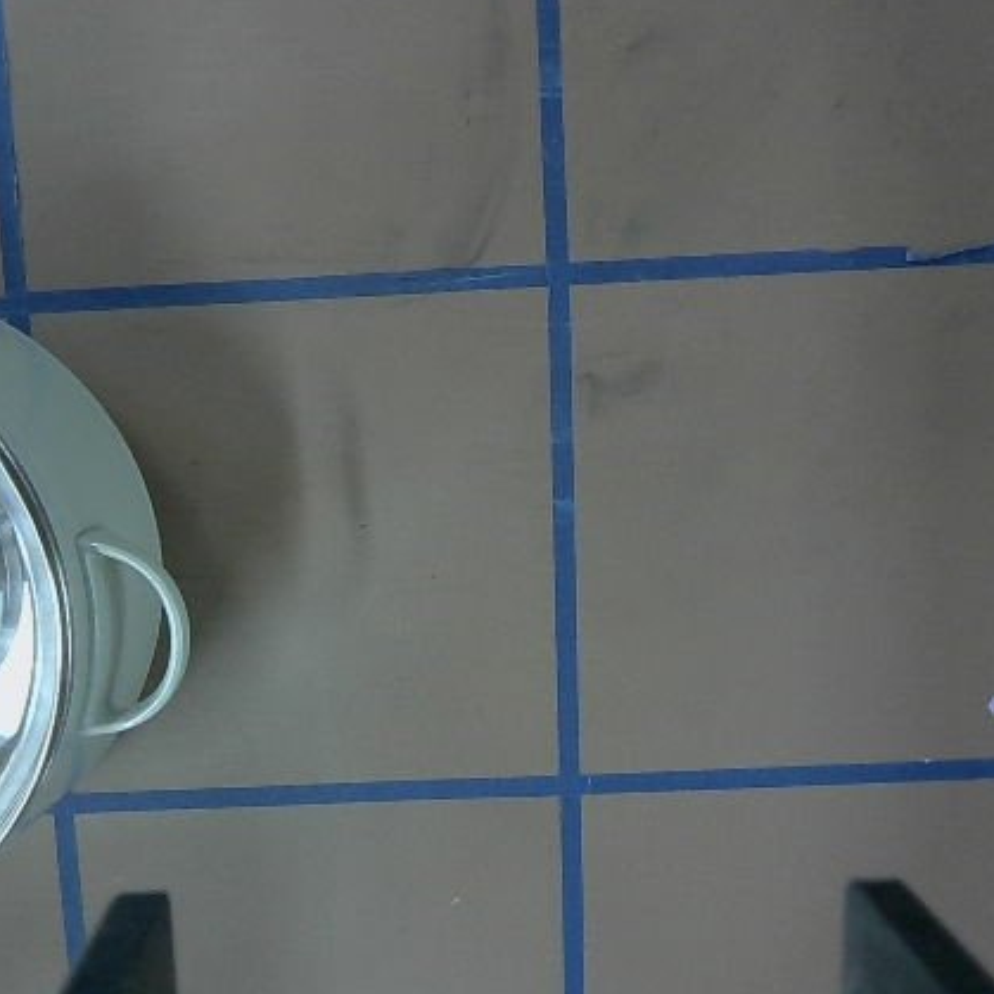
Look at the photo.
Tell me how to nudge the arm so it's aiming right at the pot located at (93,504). left 5.3 in, up 1.4 in
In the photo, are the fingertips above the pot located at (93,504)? no
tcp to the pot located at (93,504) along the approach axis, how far 10.0 in
